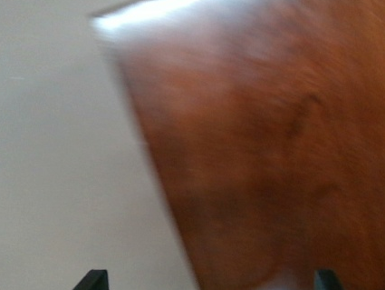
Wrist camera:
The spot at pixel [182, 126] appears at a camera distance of 0.317 metres.
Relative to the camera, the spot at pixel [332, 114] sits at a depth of 0.305 metres.
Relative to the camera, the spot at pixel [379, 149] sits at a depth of 0.310 metres.
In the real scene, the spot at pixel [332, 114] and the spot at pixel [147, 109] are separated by 0.164 metres, point to point.
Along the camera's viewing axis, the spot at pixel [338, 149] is 0.313 metres out.
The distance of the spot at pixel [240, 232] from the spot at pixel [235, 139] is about 0.095 metres.
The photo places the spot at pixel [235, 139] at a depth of 0.317 metres.
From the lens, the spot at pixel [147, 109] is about 0.316 metres away.
